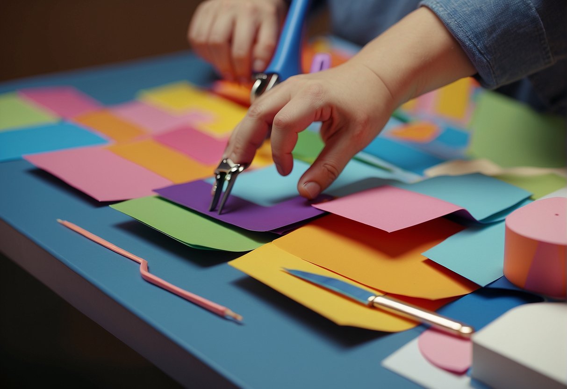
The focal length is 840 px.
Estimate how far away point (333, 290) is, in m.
0.418
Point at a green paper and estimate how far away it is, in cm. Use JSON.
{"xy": [191, 226], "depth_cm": 47.3}
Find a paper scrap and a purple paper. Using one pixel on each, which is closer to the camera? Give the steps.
Paper scrap: at (319, 295), depth: about 41.4 cm
Purple paper: at (244, 207), depth: about 49.7 cm
Depths: 41.4 < 49.7
Answer: paper scrap
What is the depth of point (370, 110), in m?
0.507
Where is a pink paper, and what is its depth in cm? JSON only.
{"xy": [389, 207], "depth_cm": 47.5}
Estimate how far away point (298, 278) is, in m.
0.427
